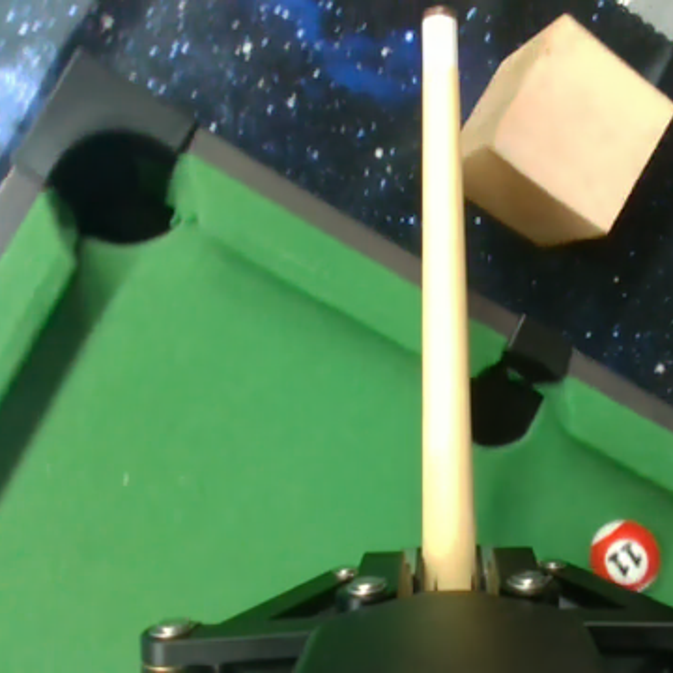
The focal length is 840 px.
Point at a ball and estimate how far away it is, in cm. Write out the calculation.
Location: (627, 552)
Edges: (595, 538), (658, 567)
Size in pixels = √((658 - 595)² + (567 - 538)²) = 69 px
Actual size ≈ 2.4 cm
Distance from the camera = focal length × actual size / size in pixels = 840 × 2.4 / 69 = 29.2 cm
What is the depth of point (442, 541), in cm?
16.5
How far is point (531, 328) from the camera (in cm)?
29.2
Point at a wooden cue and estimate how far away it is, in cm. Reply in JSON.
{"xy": [447, 479], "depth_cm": 17.0}
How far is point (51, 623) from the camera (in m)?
0.256
